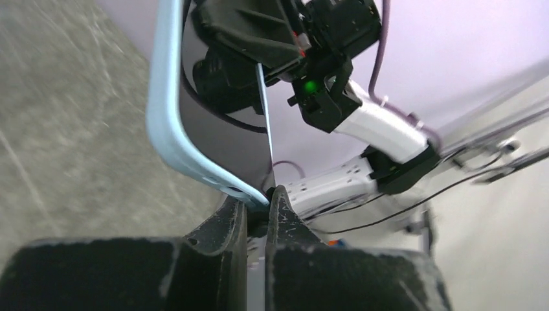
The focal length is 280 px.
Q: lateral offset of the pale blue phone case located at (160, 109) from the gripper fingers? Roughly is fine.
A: Best guess: 1 in to the left.
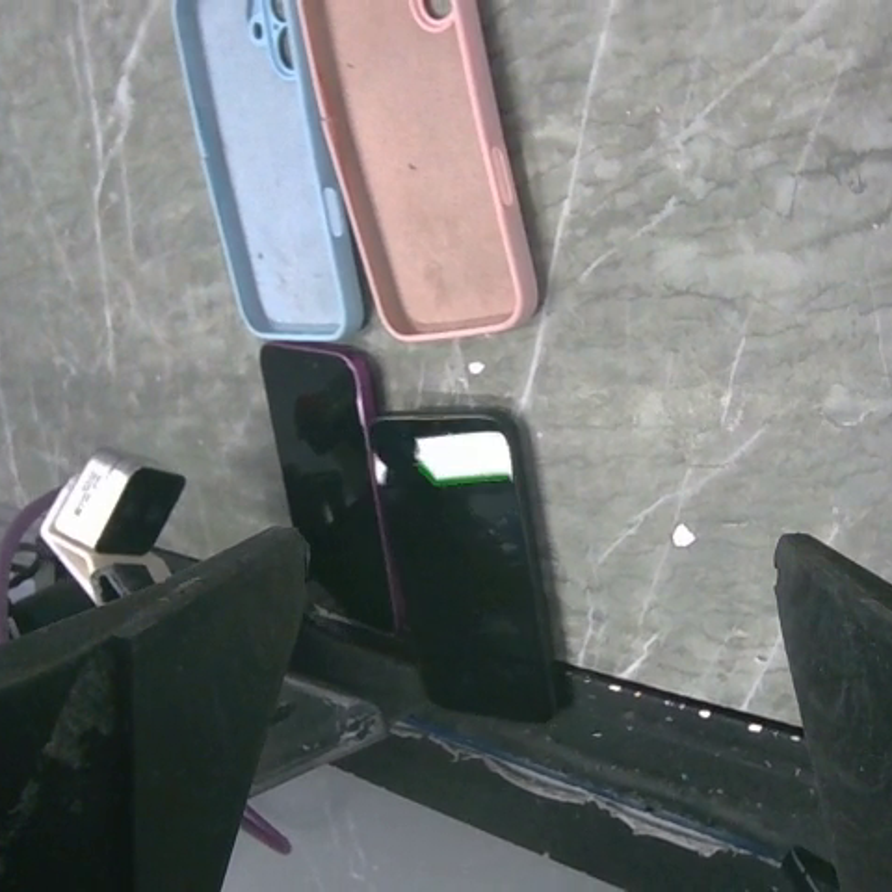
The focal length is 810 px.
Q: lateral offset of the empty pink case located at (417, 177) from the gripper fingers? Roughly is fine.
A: Best guess: 2 in to the left.
